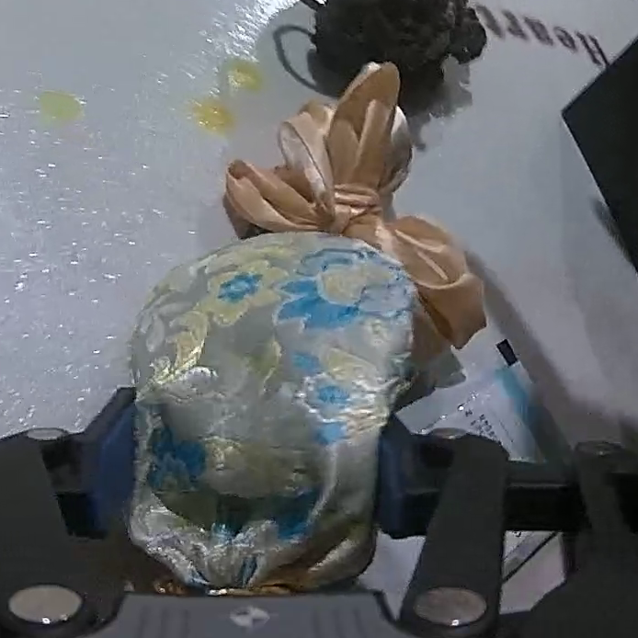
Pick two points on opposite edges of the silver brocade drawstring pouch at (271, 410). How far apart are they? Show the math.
Actual span ~ 4.9 cm
Opposite edges: (137, 408), (390, 412)
Span in pixels = sqrt((390 - 137)**2 + (412 - 408)**2) = 253 px
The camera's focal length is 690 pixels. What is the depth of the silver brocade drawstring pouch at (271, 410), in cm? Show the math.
Depth = focal length * actual span / span in pixels = 690 * 4.9 / 253 = 13.4 cm
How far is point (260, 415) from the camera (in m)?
0.128
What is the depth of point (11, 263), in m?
0.183
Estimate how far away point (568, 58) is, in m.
0.372
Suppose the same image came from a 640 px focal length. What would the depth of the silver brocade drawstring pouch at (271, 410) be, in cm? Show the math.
Depth = focal length * actual span / span in pixels = 640 * 4.9 / 253 = 12.4 cm
